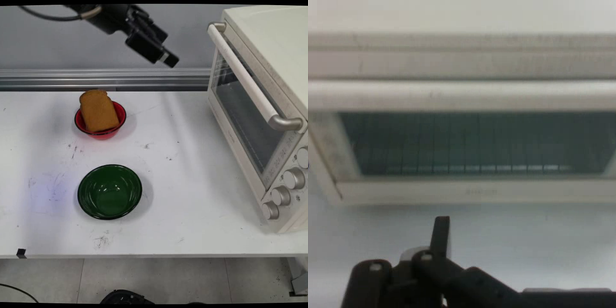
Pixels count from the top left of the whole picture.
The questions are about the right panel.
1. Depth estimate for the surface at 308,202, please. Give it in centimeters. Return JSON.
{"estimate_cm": 58.3}
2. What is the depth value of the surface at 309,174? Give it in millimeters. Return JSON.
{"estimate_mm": 607}
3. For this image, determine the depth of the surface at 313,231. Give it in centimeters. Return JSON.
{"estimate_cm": 55.6}
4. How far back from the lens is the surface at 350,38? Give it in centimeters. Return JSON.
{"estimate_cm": 33.4}
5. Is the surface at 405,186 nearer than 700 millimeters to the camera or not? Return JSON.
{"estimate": true}
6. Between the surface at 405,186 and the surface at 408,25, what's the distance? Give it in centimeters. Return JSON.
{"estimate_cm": 23.1}
